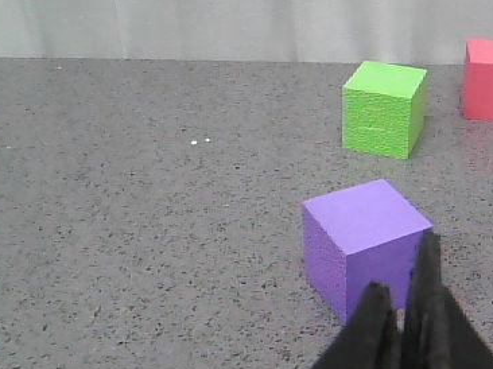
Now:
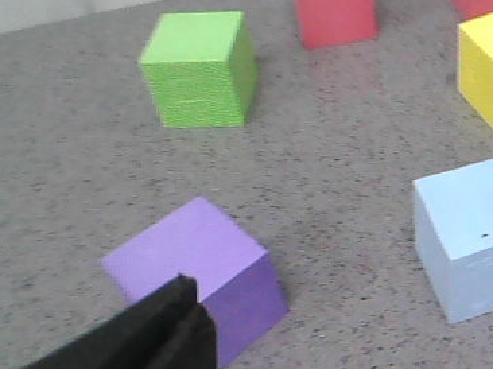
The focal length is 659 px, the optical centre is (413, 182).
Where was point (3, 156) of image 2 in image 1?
[212, 140]
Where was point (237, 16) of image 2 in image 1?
[423, 72]
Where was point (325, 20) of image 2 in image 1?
[489, 97]
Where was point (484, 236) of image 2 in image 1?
out of view
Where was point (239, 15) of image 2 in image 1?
[424, 72]
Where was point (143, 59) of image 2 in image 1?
[346, 86]
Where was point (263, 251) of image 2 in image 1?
[431, 225]
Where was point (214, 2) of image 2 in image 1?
hidden
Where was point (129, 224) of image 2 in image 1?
hidden
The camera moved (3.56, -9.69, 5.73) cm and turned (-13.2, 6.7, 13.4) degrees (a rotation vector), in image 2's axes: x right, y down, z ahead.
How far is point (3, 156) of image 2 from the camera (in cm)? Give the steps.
Match in image 1: (212, 140)
Lens distortion: small
Corrected for the turn = (212, 140) rotated by (13.2, -6.7, -13.4) degrees = (93, 41)
Disparity in y = 41 - 156 = -115 px
Pixels from centre = 41 - 182 = -141 px
Depth = (focal length · move down - pixels from centre · move ahead) / disparity = (659 · (-9.69) - (-141) · 5.73) / (-115) = (-6385.71 - (-807.93)) / (-115) = -5577.78 / (-115) = 48.5 cm
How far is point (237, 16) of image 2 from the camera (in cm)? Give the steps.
Match in image 1: (423, 72)
Lens distortion: small
Corrected for the turn = (423, 72) rotated by (13.2, -6.7, -13.4) degrees = (298, -83)
Disparity in y = -83 - 16 = -99 px
Pixels from centre = -83 - 182 = -265 px
Depth = (focal length · move down - pixels from centre · move ahead) / disparity = (659 · (-9.69) - (-265) · 5.73) / (-99) = (-6385.71 - (-1518.45)) / (-99) = -4867.26 / (-99) = 49.2 cm
